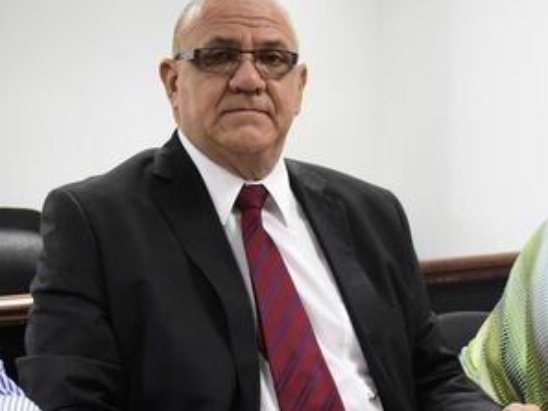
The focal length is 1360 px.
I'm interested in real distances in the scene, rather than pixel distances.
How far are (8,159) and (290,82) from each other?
426 centimetres

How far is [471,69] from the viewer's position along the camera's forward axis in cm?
485

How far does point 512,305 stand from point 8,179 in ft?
13.9

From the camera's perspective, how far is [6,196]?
649cm

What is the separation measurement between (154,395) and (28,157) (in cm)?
432

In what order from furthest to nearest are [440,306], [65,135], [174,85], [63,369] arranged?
[65,135] → [440,306] → [174,85] → [63,369]

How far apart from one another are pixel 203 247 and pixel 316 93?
2860 millimetres

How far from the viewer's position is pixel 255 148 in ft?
7.47

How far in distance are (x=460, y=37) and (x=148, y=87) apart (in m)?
1.36

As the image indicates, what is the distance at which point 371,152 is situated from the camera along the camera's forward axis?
16.9 feet

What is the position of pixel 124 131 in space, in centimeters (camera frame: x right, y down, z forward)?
(-63, -31, 570)

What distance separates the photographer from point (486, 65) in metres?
4.80

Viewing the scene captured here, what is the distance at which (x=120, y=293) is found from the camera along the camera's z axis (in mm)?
2102

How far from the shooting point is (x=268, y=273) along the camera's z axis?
85.5 inches

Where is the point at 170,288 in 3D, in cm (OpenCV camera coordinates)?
(-16, 13, 211)

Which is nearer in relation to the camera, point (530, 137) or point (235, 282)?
point (235, 282)

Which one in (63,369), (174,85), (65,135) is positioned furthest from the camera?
(65,135)

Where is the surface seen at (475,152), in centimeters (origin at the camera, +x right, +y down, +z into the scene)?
(71, -19, 485)

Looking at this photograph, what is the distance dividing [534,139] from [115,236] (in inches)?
109

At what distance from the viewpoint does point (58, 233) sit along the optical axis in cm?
215

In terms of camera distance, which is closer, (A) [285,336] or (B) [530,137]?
(A) [285,336]

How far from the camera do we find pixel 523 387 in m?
2.52
